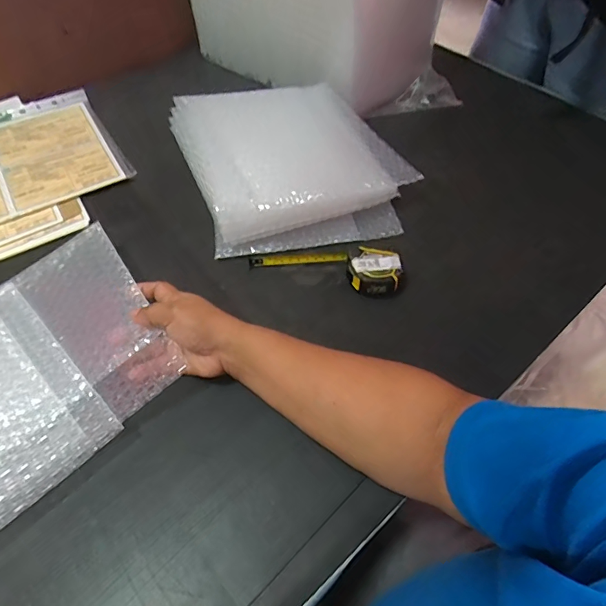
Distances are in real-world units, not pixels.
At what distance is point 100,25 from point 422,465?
835mm

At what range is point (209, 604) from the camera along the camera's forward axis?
1.076 ft

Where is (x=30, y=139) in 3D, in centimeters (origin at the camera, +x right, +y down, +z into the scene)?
(-40.5, -24.3, 64.5)

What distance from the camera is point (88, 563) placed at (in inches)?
13.56

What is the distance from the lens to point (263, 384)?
38.7 cm

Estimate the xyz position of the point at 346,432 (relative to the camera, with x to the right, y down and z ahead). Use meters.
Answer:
(0.035, 0.104, 0.349)

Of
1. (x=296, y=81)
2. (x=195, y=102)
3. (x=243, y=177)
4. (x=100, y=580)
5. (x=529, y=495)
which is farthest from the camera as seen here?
(x=296, y=81)

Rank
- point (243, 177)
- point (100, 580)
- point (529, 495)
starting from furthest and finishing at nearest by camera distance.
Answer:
point (243, 177)
point (100, 580)
point (529, 495)

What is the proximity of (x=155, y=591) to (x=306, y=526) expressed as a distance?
12.4 cm

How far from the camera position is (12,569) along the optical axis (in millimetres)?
341

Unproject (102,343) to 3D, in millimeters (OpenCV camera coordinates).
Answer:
(-197, 40, 429)

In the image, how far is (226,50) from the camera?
2.469 feet

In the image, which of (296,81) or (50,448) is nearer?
(50,448)

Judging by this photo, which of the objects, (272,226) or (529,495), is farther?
(272,226)

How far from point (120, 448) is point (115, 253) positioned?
20.4cm

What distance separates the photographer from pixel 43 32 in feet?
2.302

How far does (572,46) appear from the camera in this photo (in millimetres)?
610

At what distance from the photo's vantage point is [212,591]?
13.11 inches

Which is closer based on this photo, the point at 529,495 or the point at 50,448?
the point at 529,495

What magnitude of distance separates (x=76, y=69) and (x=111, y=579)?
789 millimetres

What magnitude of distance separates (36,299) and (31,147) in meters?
0.304

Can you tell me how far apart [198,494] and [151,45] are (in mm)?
767

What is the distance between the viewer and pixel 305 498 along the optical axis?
364mm
